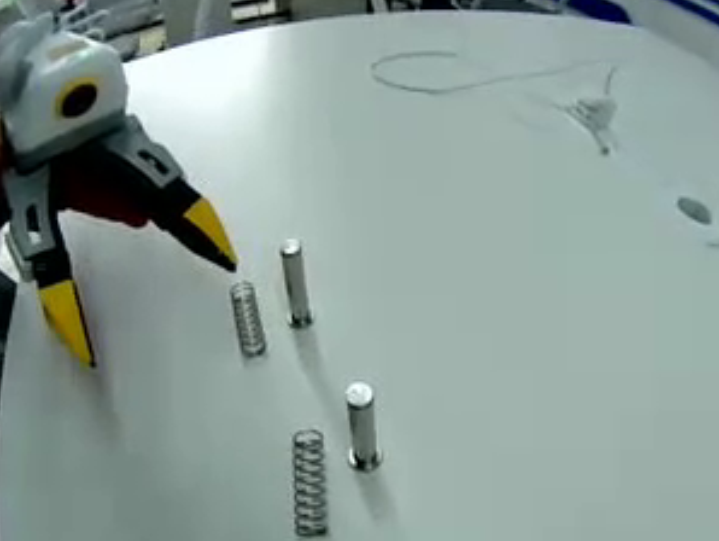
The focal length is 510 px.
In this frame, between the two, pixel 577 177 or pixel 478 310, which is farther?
pixel 577 177

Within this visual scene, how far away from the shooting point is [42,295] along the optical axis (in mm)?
249

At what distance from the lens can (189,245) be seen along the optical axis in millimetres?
309

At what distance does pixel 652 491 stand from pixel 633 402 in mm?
59

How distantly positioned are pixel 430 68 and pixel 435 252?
38.5 centimetres

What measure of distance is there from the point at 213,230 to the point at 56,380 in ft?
0.474

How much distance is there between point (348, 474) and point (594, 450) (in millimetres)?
132

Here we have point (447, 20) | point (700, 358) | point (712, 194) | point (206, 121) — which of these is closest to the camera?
point (700, 358)

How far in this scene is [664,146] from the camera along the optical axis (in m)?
0.512

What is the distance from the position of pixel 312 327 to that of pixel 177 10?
2.627 meters

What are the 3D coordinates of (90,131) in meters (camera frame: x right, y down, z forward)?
(-0.174, -0.096, 0.286)

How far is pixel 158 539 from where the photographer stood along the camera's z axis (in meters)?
0.215

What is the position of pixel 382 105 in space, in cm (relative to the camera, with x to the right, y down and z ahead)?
(1.8, -18.5, 54.7)

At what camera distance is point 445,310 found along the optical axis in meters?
0.316

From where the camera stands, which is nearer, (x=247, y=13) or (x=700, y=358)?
(x=700, y=358)

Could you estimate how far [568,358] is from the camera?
0.285 m

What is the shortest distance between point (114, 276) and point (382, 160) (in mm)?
246

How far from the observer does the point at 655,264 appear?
1.149 ft

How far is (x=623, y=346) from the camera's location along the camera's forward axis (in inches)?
11.42

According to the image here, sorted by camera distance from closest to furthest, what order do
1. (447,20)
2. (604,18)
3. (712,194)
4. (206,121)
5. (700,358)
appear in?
(700,358) < (712,194) < (206,121) < (447,20) < (604,18)

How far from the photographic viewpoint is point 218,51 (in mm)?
746

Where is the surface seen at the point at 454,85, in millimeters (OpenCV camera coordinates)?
(105, -231, 593)

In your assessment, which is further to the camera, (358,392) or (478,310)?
(478,310)
